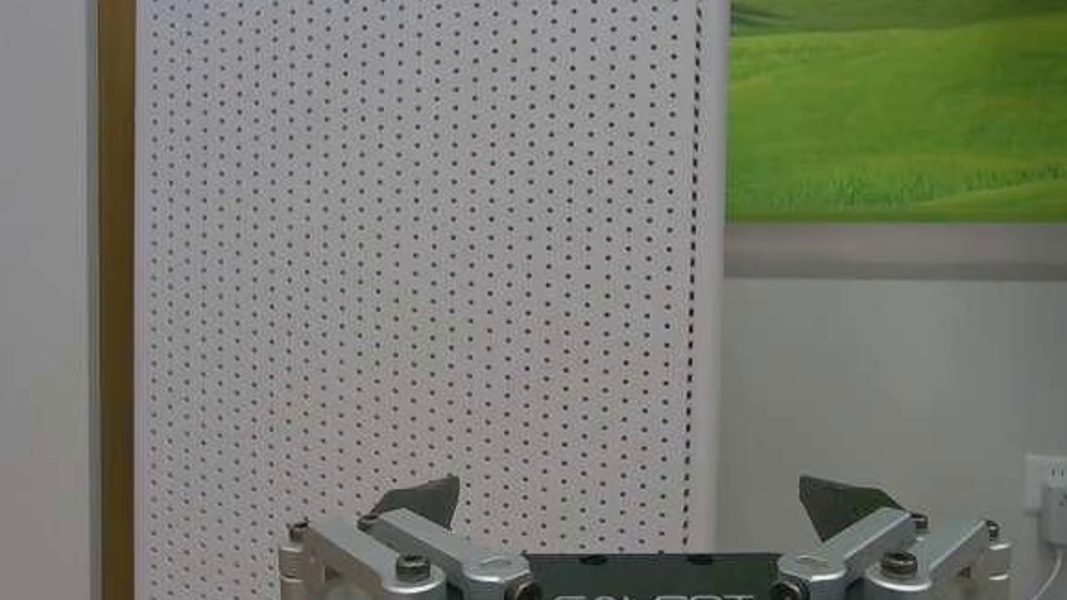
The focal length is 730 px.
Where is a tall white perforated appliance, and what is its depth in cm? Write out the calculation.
Pixel: (432, 91)
Edge pixels: (137, 313), (715, 313)
Span in pixels = 715 - 137 = 578 px
Actual span ≈ 53.6 cm
Depth = focal length · actual span / span in pixels = 730 · 53.6 / 578 = 67.7 cm
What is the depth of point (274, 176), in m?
0.656
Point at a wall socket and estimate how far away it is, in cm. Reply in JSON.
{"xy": [1043, 469], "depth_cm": 105.7}
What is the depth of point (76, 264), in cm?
73.0
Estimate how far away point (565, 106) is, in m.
0.616
